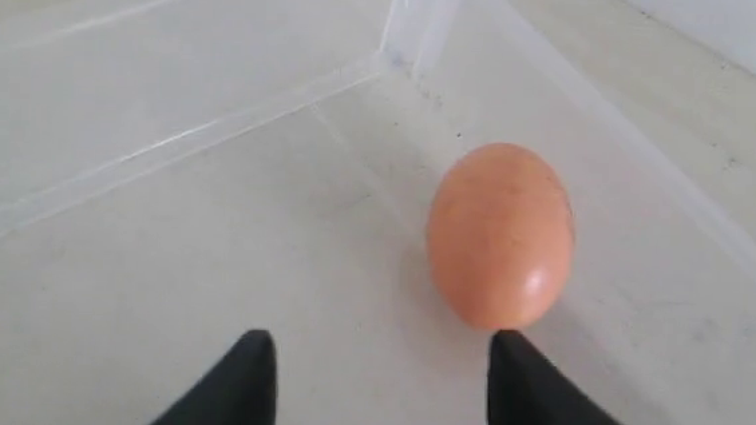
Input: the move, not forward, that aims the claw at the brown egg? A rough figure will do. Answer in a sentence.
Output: The in-plane displacement between the gripper axis and the brown egg amounts to 0.03 meters to the right and 0.00 meters up.
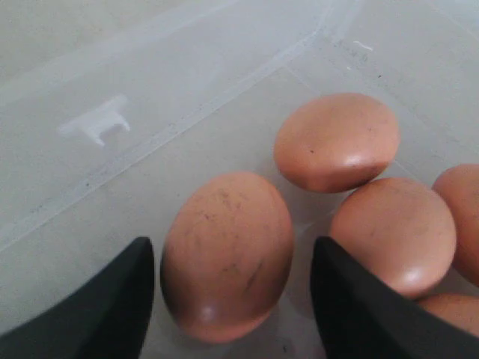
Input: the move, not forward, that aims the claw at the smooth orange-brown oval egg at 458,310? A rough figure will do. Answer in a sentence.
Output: The in-plane displacement between the gripper axis and the smooth orange-brown oval egg at 458,310 amounts to 0.07 meters to the right and 0.01 meters down.
